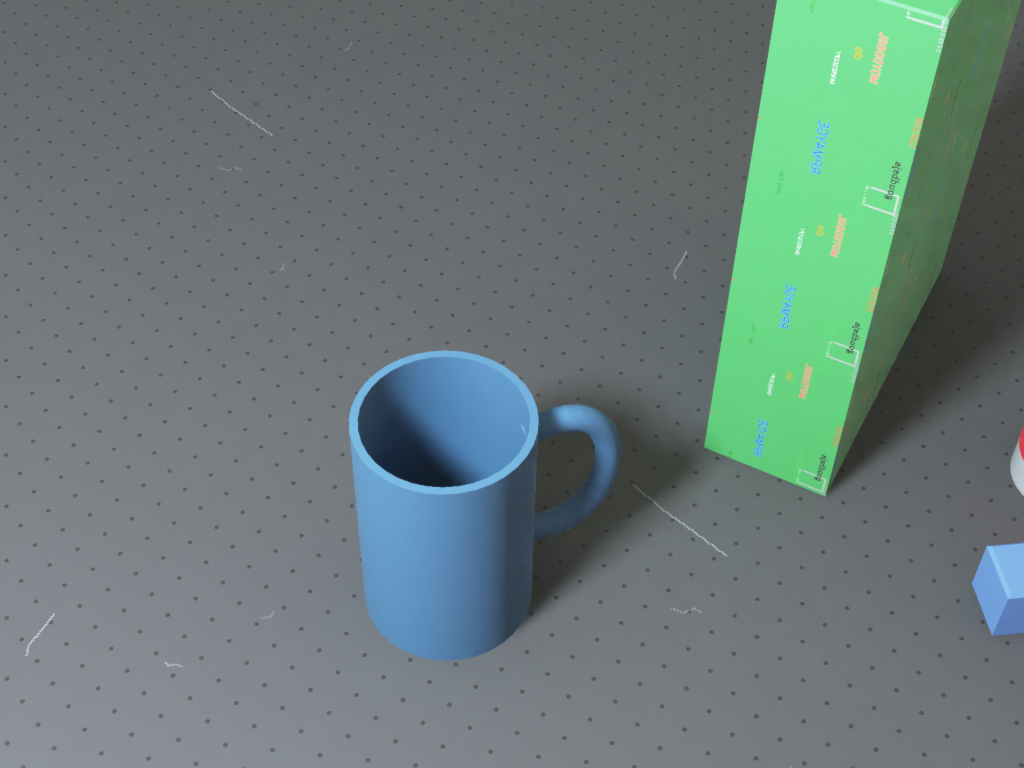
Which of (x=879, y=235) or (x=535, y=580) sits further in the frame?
(x=535, y=580)

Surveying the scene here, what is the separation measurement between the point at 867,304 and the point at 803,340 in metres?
0.035

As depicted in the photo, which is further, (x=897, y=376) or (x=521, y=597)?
(x=897, y=376)

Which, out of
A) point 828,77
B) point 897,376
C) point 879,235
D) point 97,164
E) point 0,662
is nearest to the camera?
point 828,77

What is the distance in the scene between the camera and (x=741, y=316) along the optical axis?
2.009 feet

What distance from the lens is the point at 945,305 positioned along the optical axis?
736 mm

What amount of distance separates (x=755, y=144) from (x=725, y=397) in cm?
13.0

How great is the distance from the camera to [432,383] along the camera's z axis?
58.0cm

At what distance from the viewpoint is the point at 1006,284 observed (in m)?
0.746

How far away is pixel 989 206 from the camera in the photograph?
0.782 m

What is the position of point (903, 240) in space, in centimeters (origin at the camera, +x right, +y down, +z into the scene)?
(14.3, -5.2, 58.1)

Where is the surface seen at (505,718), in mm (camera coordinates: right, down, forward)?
(-2, 123, 588)

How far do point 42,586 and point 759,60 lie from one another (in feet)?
1.539

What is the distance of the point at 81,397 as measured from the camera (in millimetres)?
690

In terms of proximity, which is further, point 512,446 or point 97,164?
point 97,164

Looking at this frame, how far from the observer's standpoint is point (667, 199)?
2.566 feet

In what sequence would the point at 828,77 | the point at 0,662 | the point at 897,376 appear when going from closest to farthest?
the point at 828,77
the point at 0,662
the point at 897,376

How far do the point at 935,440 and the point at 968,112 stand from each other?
0.144 metres

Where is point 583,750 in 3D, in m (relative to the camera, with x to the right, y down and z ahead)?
(0.026, 0.133, 0.580)

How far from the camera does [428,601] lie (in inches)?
22.66

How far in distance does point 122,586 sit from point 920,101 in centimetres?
35.0

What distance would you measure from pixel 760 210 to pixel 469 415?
0.130 metres

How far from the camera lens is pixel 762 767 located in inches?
22.68
